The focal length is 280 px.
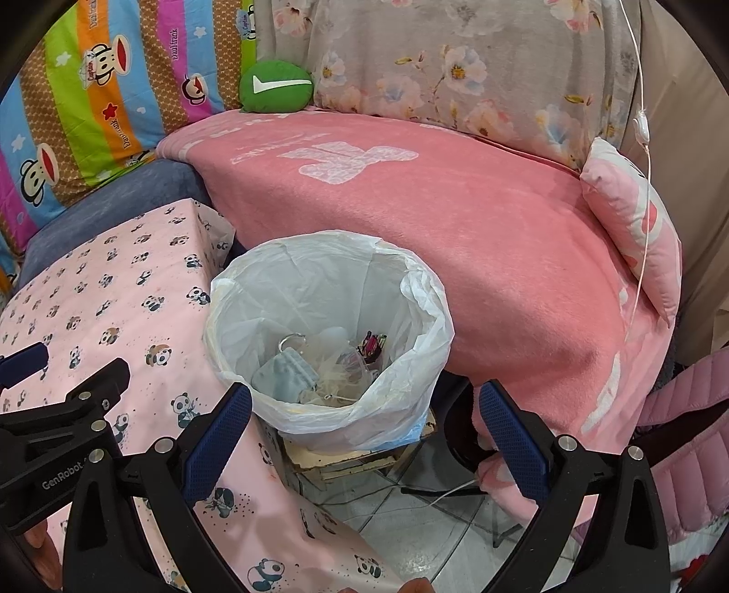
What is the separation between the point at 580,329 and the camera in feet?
0.84

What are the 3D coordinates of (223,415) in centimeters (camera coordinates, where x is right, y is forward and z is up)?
(-4.9, 8.4, -3.8)

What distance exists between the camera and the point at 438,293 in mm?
290

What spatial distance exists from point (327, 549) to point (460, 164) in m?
0.68

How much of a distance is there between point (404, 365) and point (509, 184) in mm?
488

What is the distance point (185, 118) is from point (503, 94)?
3.996 feet

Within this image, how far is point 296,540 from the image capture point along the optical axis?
0.15 metres

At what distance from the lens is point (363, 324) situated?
0.45 m

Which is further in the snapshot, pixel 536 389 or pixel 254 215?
pixel 254 215

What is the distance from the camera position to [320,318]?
1.502 feet

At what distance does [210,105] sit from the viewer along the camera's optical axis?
2.877ft

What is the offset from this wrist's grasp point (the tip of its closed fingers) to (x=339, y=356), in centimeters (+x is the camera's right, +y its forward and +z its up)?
(-4.4, 30.9, -4.0)

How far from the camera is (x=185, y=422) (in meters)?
0.20

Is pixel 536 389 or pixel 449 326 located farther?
pixel 536 389

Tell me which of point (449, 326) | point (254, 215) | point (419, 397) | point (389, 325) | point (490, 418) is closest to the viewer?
point (490, 418)

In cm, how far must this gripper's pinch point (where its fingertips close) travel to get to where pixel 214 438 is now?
7.4

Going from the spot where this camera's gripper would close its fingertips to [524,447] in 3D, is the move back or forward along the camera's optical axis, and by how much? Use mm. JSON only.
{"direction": "back", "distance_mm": 58}

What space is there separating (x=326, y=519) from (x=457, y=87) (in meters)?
1.13

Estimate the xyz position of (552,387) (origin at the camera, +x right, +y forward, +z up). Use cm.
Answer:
(22.5, 27.7, -9.6)

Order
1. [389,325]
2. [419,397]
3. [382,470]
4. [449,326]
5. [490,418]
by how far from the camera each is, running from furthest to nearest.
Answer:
[382,470]
[389,325]
[449,326]
[419,397]
[490,418]

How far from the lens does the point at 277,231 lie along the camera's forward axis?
52.2 centimetres

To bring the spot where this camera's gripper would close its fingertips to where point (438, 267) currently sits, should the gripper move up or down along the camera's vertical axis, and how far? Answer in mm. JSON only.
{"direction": "up", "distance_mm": 85}

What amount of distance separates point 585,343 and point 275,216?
535 mm

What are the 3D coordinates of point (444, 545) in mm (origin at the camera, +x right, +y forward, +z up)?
(249, 642, -765)

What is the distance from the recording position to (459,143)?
681 millimetres

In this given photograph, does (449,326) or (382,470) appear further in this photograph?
(382,470)

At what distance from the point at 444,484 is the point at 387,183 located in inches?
35.48
